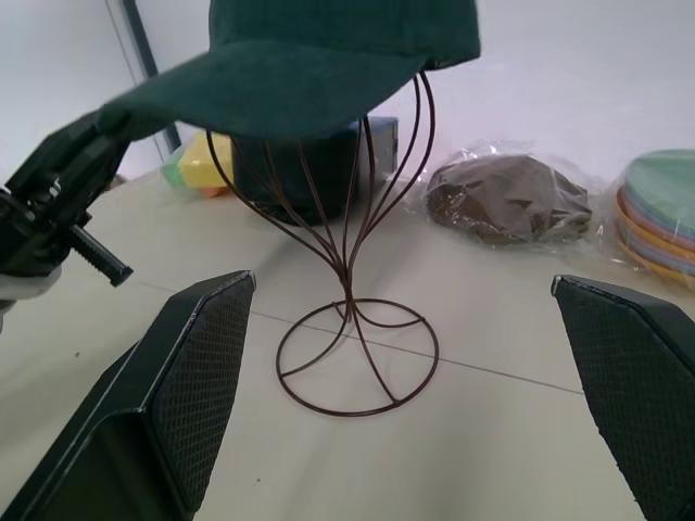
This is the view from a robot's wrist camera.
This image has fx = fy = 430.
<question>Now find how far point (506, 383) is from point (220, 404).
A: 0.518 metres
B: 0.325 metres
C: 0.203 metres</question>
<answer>B: 0.325 metres</answer>
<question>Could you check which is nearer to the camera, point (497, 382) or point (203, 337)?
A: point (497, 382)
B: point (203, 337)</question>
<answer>B: point (203, 337)</answer>
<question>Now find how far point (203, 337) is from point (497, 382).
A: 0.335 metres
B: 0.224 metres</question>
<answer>A: 0.335 metres</answer>
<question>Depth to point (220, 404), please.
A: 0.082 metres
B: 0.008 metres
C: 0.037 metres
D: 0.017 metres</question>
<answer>A: 0.082 metres</answer>
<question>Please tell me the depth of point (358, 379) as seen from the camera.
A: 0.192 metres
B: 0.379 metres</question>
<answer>B: 0.379 metres</answer>
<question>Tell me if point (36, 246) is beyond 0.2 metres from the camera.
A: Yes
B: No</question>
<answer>A: Yes</answer>
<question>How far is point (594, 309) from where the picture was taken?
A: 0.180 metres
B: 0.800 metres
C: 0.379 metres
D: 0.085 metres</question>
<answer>D: 0.085 metres</answer>
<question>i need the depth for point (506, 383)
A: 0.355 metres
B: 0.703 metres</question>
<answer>A: 0.355 metres</answer>
